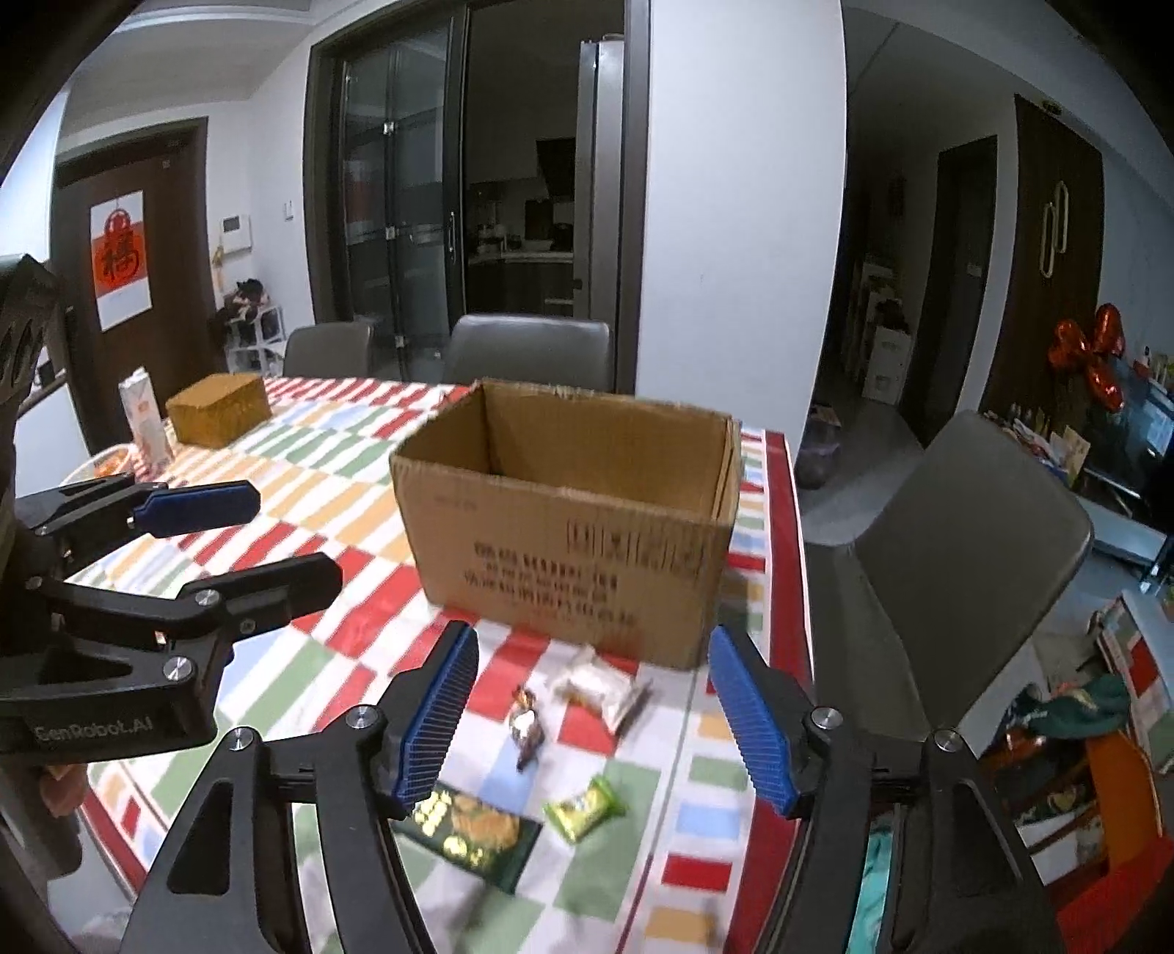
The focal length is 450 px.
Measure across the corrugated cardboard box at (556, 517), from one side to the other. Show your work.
Real size ≈ 20.4 cm
Edge pixels: (534, 632), (582, 390)
Size in pixels = √((582 - 534)² + (632 - 390)²) = 247 px
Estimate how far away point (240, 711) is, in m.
0.257
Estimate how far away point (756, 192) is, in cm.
102.3
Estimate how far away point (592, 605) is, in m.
0.305
